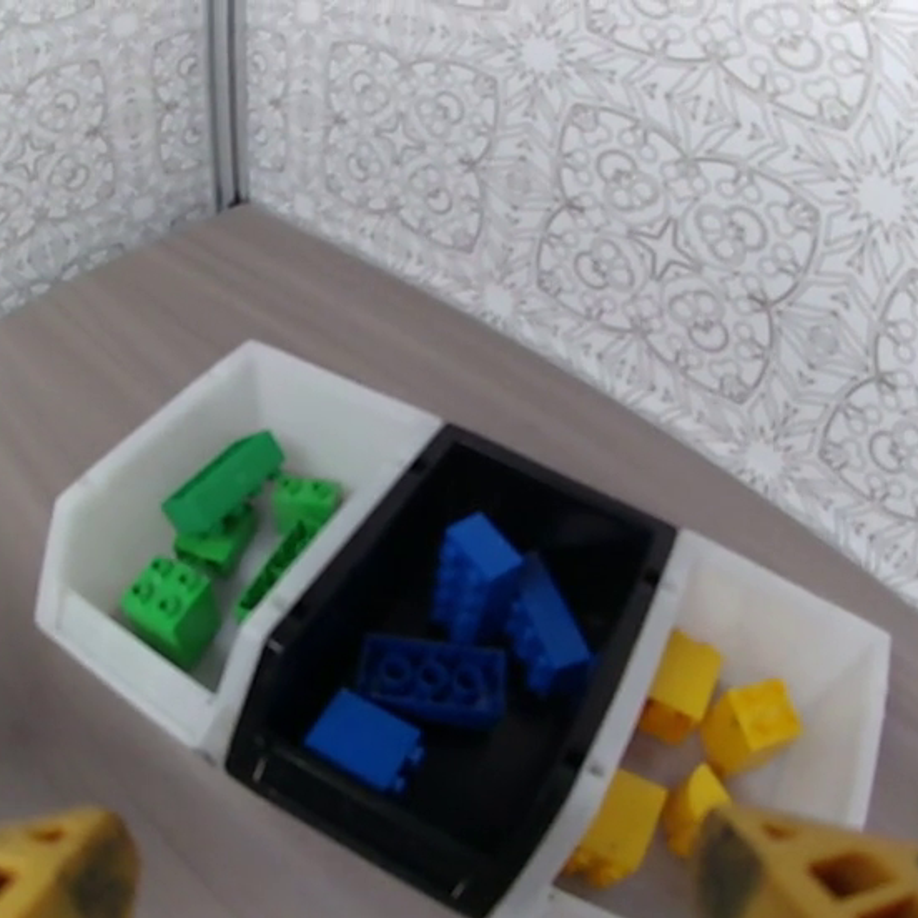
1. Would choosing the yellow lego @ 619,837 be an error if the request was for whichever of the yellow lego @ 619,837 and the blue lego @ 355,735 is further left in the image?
yes
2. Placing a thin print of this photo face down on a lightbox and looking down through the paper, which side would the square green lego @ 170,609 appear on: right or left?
right
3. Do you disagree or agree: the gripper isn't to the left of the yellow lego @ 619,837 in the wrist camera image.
disagree
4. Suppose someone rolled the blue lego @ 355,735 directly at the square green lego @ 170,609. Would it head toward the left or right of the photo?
left
